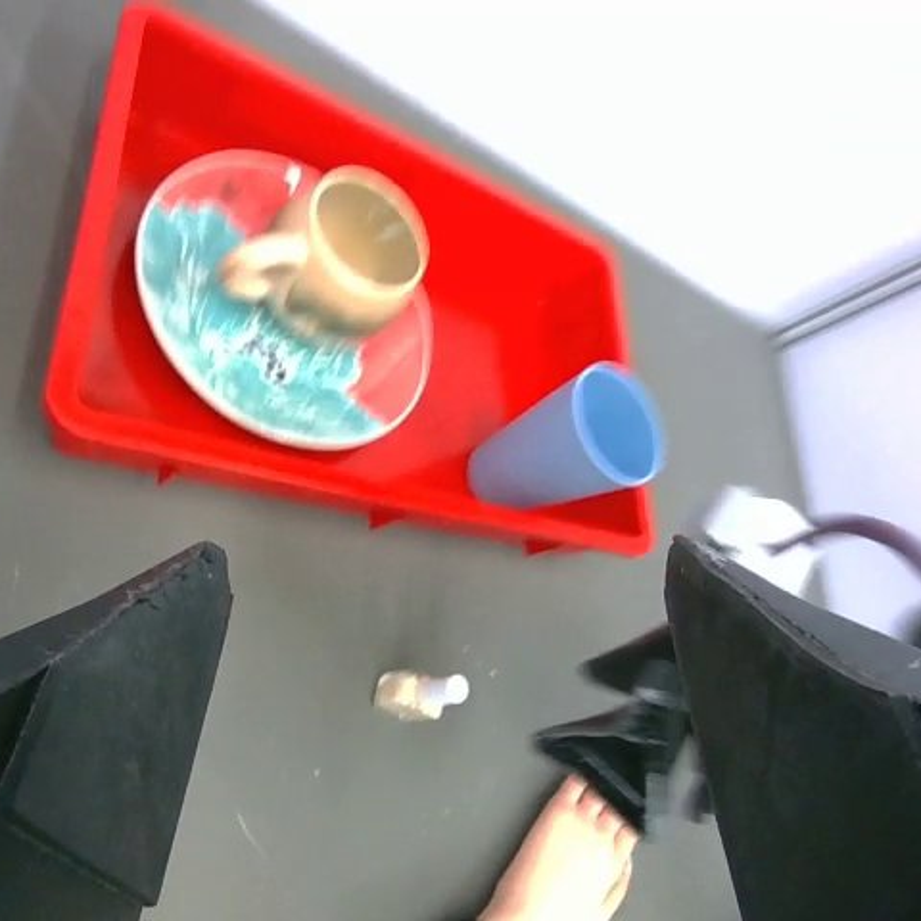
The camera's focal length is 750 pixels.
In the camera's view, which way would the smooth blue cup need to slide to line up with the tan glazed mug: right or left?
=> left
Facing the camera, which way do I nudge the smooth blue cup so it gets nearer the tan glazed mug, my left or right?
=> right
